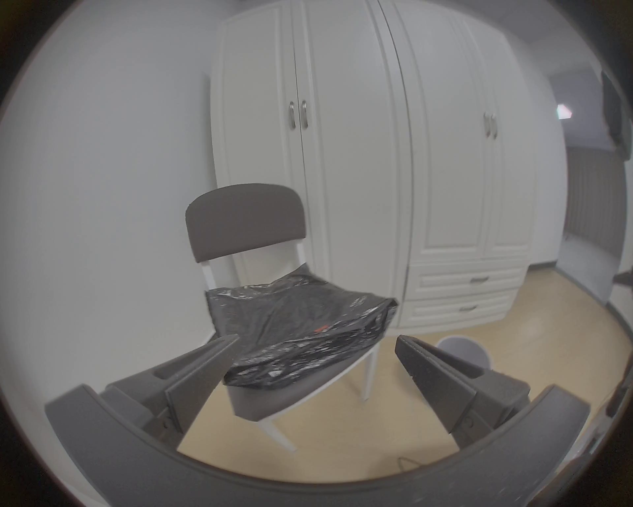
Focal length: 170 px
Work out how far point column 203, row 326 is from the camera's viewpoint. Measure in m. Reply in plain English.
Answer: The distance between the lens and point column 203, row 326 is 0.802 m.
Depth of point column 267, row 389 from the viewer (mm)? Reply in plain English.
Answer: Point column 267, row 389 has a depth from the camera of 250 mm.
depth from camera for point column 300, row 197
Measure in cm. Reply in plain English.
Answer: Along the camera's viewing axis, point column 300, row 197 is 63.3 cm out.
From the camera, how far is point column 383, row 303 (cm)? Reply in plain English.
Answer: From the viewpoint of this photo, point column 383, row 303 is 36.1 cm away.
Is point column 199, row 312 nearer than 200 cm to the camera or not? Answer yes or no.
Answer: yes
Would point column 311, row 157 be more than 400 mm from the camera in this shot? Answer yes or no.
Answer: yes
